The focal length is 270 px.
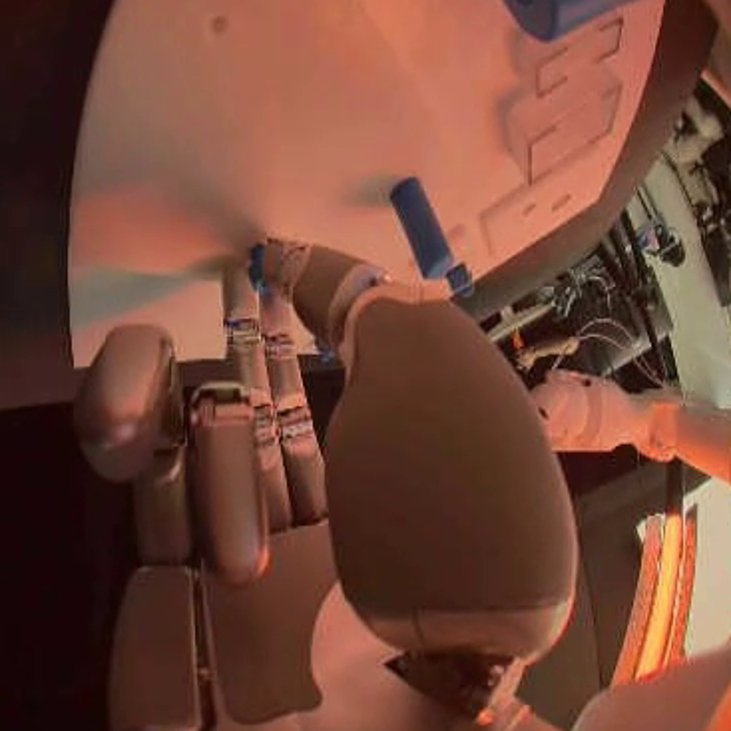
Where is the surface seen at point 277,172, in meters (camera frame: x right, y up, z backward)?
(-0.034, 0.062, -0.093)

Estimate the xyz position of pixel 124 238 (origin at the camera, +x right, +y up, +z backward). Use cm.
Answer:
(-9.3, 4.0, -7.3)

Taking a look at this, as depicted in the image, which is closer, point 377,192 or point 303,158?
point 303,158

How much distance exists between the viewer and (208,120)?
61mm

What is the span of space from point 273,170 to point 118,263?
0.245 ft

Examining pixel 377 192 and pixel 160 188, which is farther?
pixel 377 192

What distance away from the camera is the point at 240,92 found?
0.06m

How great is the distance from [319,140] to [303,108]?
0.01 meters

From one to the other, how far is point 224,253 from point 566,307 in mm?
1534

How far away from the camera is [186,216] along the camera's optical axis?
85mm

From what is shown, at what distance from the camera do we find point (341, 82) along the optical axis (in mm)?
72

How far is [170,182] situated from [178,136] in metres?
0.02

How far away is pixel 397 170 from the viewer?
0.396 ft

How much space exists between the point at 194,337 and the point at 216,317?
24 millimetres

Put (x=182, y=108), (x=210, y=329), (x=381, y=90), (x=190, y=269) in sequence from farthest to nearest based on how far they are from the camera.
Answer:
(x=210, y=329) → (x=190, y=269) → (x=381, y=90) → (x=182, y=108)

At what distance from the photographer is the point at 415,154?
115 millimetres

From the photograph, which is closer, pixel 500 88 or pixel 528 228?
pixel 500 88

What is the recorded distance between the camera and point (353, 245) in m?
0.16

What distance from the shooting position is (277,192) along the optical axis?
0.10 meters

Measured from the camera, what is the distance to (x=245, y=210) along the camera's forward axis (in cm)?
10.0

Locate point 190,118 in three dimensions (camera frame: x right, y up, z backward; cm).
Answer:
(-5.1, 6.0, -5.7)

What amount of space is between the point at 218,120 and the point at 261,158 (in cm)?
2.2

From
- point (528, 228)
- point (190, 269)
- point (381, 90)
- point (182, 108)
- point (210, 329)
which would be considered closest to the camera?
point (182, 108)
